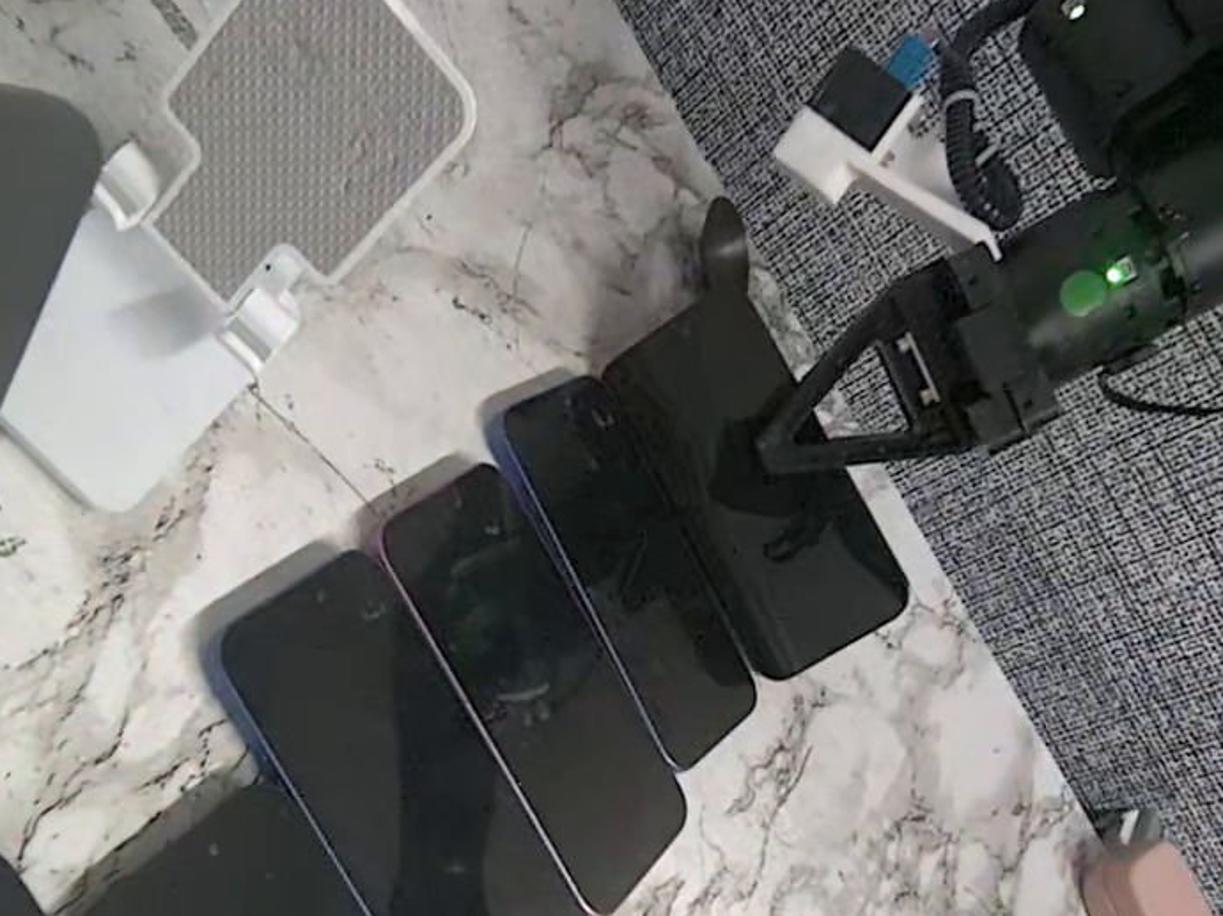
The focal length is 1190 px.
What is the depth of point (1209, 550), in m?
0.640
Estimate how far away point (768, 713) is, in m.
0.506
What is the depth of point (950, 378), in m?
0.440
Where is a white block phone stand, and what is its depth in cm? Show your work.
Pixel: (327, 110)
Endpoints: (18, 439), (402, 5)
Size in pixels = sqrt((402 - 18)**2 + (439 - 5)**2) = 579 px
Physical size ~ 14.9 cm
Distance from the camera = focal length * physical size / size in pixels = 1190 * 14.9 / 579 = 30.6 cm
